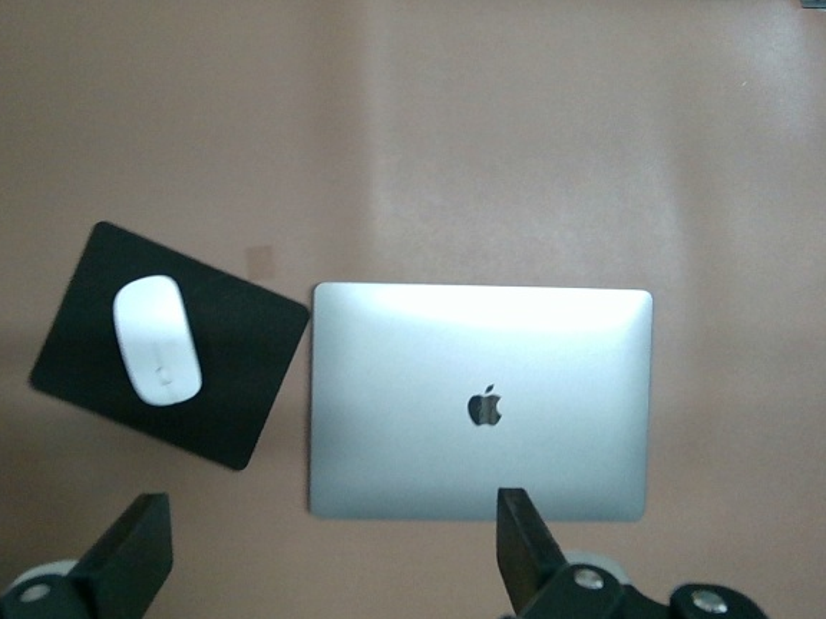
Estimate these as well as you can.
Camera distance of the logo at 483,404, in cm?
49.6 cm from the camera.
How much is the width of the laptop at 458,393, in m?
roughly 0.210 m
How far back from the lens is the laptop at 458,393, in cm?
Roughly 49.4 cm.
